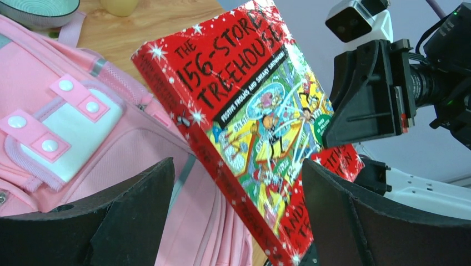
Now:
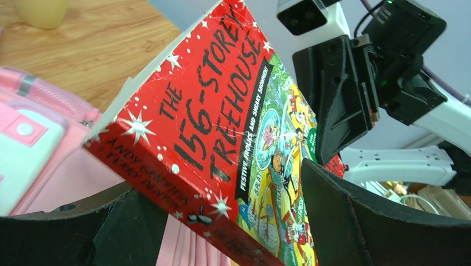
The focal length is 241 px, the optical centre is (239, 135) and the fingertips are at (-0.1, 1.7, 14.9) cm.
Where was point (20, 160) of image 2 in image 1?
[85, 133]
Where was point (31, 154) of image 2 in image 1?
[94, 130]
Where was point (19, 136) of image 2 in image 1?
[87, 112]
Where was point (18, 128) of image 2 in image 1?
[87, 105]
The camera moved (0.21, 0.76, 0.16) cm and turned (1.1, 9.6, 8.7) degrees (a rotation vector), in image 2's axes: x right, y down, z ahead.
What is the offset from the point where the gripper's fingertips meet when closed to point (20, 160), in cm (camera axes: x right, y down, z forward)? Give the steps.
Same point in image 1: (85, 133)
Lens distortion: small
With the camera's turn undone = (85, 133) rotated by (-1.1, -9.6, -8.7) degrees = (23, 168)
Parallax in y = 168 - 160 = 8 px, too small to triangulate
Estimated depth: about 22.6 cm
Right of the camera: about -20.9 cm
Down from the camera: about 2.4 cm
From the fingertips = (right, down, depth) - fingertips = (-20.9, 2.4, 22.6) - (-0.1, 1.7, 14.9) = (-20.8, 0.7, 7.7) cm
Is that point where the fingertips would close? no
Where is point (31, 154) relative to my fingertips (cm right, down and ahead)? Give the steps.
Same point in image 1: (94, 130)
Lens distortion: small
With the camera's turn undone = (94, 130) rotated by (-1.1, -9.6, -8.7) degrees = (34, 162)
Parallax in y = 162 - 154 = 8 px, too small to triangulate
Estimated depth: about 23.2 cm
Right of the camera: about -20.3 cm
Down from the camera: about 1.9 cm
From the fingertips = (right, down, depth) - fingertips = (-20.3, 1.9, 23.2) - (-0.1, 1.7, 14.9) = (-20.2, 0.2, 8.3) cm
Is that point where the fingertips would close? no
